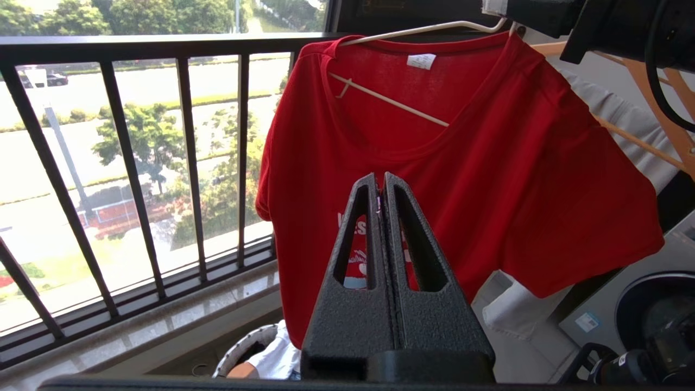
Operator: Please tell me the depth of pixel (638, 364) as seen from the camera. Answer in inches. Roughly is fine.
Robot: 22 in
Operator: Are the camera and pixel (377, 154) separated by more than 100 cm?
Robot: no
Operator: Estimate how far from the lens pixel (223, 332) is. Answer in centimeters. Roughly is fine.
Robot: 138 cm
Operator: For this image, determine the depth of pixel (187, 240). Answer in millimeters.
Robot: 1191 mm
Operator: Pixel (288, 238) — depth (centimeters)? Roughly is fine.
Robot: 68 cm
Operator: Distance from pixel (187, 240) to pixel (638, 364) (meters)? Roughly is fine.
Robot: 1.19 m
